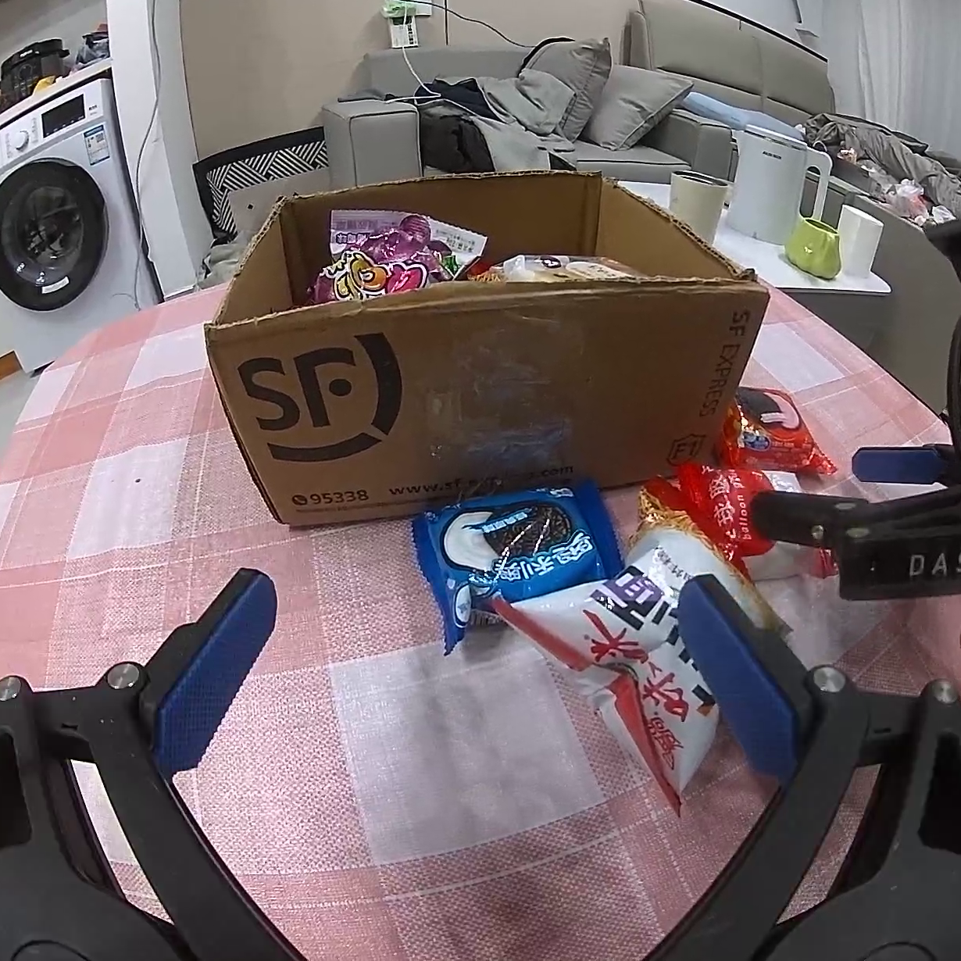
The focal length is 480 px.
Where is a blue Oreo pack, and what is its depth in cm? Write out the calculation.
Pixel: (534, 543)
Edges: (430, 585), (612, 529)
Apparent size = √((612 − 430)² + (585 − 529)²) = 190 px
True size ≈ 6.8 cm
Depth = focal length × true size ÷ apparent size = 480 × 6.8 ÷ 190 = 17.2 cm
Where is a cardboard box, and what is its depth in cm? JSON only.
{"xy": [395, 405], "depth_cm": 15.8}
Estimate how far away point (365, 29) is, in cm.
133.1
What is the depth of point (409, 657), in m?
0.159
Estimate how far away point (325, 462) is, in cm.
17.1
